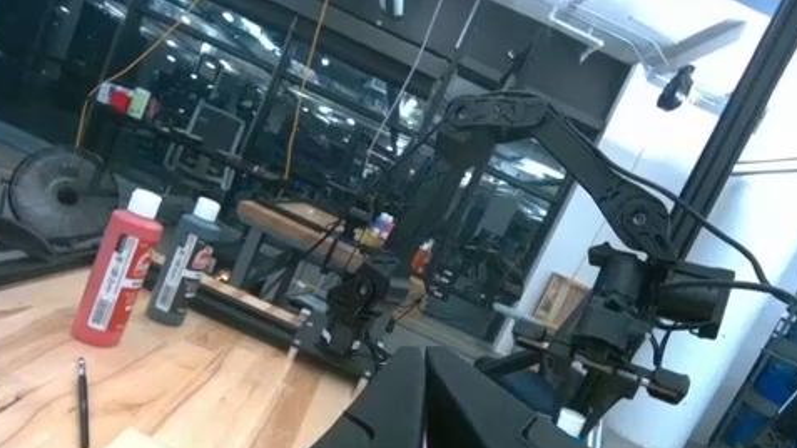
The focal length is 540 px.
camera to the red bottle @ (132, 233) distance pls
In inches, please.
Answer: approximately 20.9 in
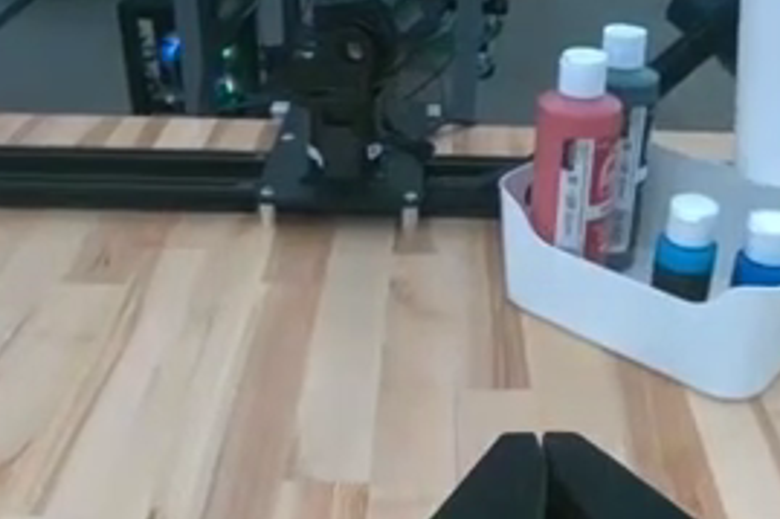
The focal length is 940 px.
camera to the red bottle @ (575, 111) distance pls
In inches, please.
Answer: approximately 21.3 in
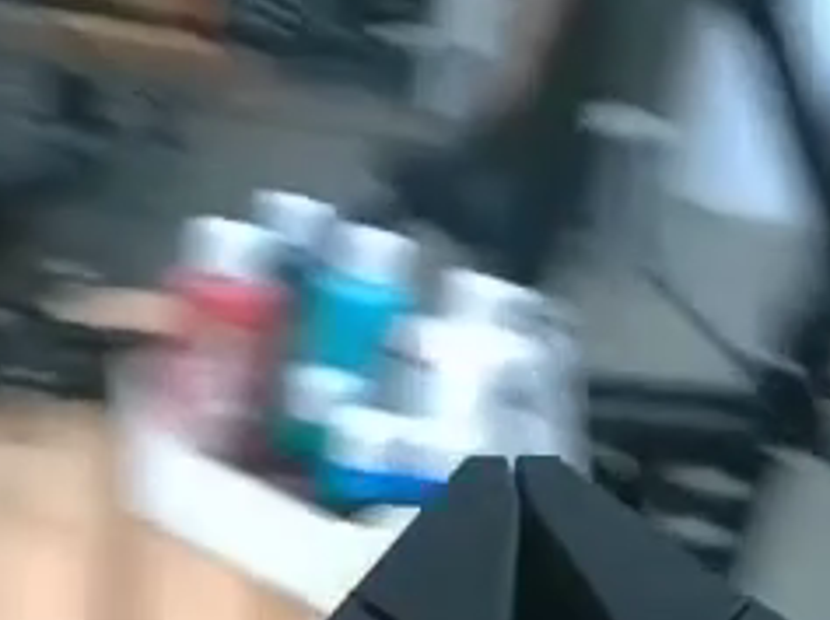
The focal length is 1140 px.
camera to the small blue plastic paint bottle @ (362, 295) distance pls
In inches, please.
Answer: approximately 23.3 in
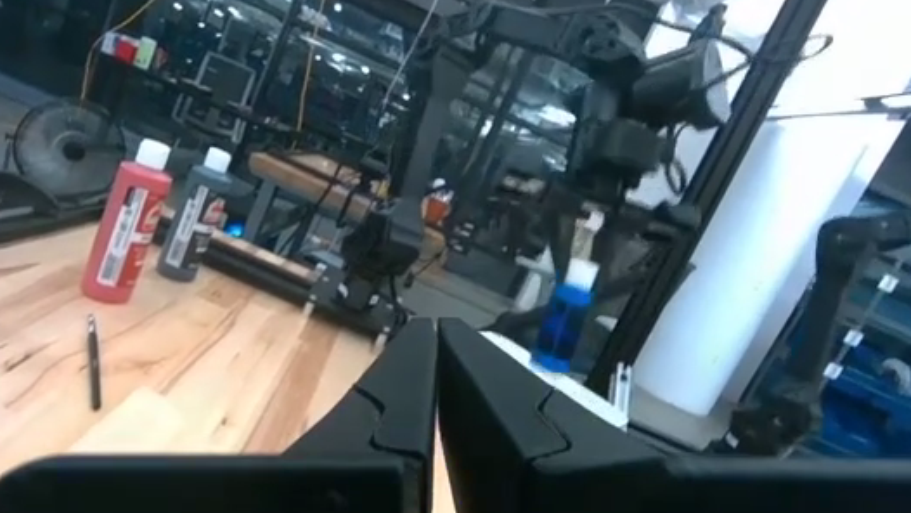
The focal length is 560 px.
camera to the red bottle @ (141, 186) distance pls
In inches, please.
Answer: approximately 20.9 in
